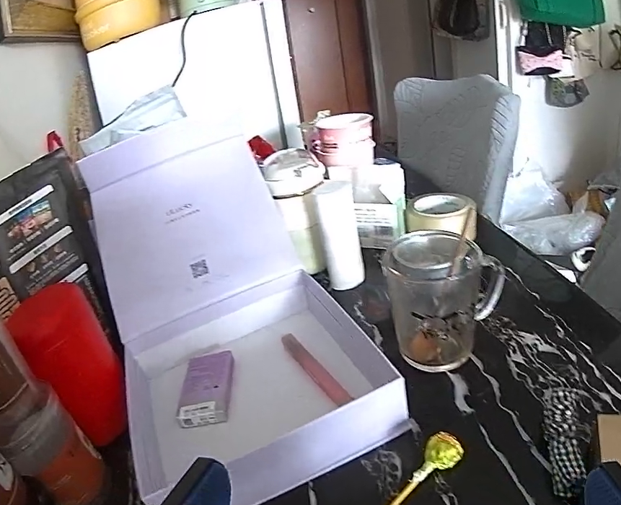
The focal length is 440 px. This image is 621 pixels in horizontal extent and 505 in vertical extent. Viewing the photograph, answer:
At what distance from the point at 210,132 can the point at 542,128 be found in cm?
194.7

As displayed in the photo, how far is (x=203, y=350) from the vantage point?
49.4cm

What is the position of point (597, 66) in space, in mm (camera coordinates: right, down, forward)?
(1395, -1055, 1815)

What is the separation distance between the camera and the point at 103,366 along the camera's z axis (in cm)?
39.9

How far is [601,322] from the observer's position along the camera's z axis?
15.78 inches

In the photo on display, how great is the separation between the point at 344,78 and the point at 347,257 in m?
3.69

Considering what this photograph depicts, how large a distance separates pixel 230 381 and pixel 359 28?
3.95 metres

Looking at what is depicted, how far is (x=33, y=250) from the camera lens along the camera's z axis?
0.43 meters

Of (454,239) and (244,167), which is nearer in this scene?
(454,239)

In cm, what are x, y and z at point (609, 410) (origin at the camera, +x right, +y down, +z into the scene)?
(25.5, 13.0, 29.9)

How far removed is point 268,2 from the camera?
1.02m

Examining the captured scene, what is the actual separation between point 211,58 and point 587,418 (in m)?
1.09

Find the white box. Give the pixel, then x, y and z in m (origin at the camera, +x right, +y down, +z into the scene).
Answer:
[269,366], at (-0.045, 0.117, 0.451)

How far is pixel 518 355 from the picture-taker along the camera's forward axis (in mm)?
389

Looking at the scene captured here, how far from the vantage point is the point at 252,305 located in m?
0.50

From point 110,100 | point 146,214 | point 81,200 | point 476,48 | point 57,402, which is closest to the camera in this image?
point 57,402

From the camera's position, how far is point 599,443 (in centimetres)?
23.8

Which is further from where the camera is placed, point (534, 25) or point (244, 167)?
point (534, 25)
